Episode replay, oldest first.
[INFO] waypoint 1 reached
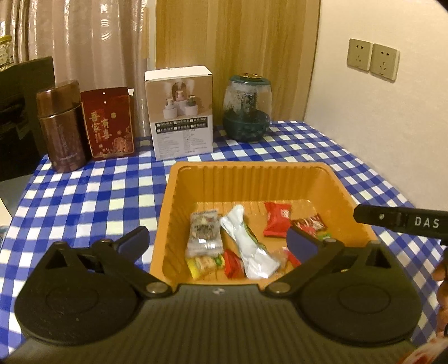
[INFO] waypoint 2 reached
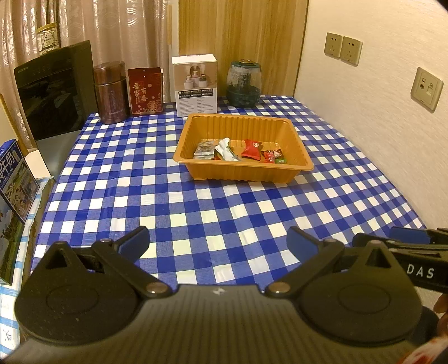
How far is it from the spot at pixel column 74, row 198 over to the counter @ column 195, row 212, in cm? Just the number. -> 26.5
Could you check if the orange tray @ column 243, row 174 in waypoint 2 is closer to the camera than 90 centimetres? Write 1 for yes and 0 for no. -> 1
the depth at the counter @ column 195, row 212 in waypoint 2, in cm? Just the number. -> 37.2
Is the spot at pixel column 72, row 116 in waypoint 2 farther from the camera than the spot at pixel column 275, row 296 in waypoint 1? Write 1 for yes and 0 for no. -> 1
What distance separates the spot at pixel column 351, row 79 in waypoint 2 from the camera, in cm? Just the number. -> 52.7
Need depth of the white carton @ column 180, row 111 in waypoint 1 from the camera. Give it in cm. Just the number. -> 40.3
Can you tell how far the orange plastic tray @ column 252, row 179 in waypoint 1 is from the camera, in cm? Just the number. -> 34.0
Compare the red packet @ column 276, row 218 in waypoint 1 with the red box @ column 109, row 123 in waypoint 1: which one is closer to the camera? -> red packet
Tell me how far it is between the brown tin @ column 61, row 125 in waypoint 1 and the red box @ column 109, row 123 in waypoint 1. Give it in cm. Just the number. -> 11.1
